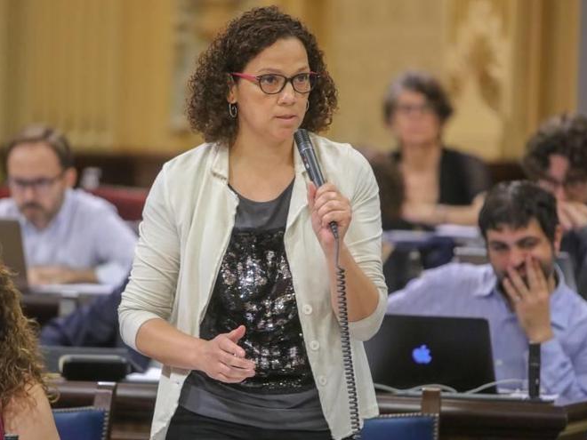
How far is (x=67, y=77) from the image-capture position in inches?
713

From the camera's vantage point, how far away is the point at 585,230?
10238 mm

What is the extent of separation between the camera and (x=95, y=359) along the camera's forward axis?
719 cm

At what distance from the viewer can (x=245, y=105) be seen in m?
4.91

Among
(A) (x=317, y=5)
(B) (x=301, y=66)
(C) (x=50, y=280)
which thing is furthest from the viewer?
(A) (x=317, y=5)

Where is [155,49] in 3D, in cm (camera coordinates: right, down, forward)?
(-86, -106, 1820)

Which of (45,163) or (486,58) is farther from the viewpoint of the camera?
(486,58)

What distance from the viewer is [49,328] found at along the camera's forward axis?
8.83 m

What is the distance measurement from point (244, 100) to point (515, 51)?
10.0 m

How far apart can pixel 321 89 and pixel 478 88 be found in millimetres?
10042

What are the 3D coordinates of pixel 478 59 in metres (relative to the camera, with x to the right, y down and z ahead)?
(0.95, -0.83, 15.10)

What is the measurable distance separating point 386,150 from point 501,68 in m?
0.94

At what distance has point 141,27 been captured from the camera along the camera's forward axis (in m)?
18.2

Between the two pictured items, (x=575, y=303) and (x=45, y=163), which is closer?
(x=575, y=303)

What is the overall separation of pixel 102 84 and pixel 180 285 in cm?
1328

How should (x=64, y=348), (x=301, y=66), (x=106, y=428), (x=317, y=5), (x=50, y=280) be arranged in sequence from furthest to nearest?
(x=317, y=5)
(x=50, y=280)
(x=64, y=348)
(x=106, y=428)
(x=301, y=66)

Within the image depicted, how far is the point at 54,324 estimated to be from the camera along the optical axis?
8837 mm

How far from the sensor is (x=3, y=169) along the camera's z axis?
701 inches

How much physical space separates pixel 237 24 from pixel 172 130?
43.5 feet

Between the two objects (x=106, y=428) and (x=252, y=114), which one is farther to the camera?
(x=106, y=428)

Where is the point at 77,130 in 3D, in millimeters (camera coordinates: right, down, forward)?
(-1320, -550, 17924)

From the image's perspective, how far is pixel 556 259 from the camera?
8337mm

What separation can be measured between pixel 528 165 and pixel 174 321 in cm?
564
